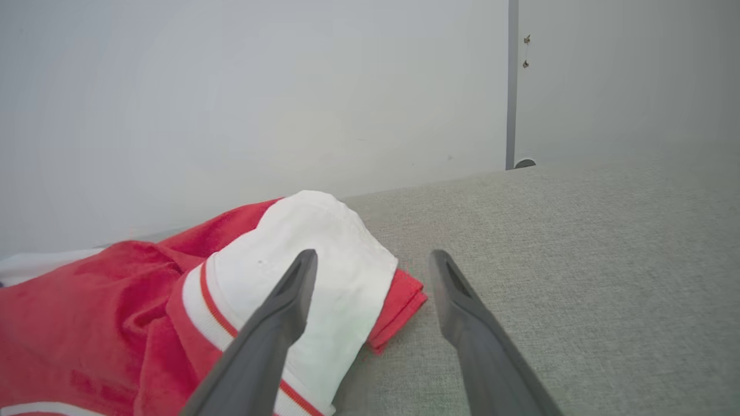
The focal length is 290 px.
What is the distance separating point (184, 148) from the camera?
554 mm

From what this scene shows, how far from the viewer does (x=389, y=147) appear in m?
0.53

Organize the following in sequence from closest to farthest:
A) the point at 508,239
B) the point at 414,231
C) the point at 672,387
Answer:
the point at 672,387
the point at 508,239
the point at 414,231

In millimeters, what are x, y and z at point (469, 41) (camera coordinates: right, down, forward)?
(154, -258, 440)

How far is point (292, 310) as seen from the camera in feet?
0.27

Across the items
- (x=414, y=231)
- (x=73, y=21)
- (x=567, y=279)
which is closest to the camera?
(x=567, y=279)

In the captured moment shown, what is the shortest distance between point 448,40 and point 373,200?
0.965 ft

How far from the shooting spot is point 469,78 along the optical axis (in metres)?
0.47

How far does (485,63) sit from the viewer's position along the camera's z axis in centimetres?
45.3

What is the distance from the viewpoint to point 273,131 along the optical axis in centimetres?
52.8

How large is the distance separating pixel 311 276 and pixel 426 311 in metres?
0.11

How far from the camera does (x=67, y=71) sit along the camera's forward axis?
0.49 meters

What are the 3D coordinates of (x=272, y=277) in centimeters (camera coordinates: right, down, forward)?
(-4.8, 3.4, 14.3)

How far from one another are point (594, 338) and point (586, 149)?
0.54 metres

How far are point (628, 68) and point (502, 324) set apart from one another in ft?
1.90

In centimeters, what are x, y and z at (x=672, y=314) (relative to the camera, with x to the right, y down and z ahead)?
(16.4, 5.8, 14.9)

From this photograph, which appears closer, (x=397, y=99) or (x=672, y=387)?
(x=672, y=387)

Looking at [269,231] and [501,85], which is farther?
[501,85]

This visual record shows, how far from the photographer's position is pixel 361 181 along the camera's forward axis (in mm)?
565

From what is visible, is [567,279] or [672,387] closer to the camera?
[672,387]

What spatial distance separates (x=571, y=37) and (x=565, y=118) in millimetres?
136

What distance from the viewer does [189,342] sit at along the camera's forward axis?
135 mm

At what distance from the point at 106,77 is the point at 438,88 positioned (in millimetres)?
587
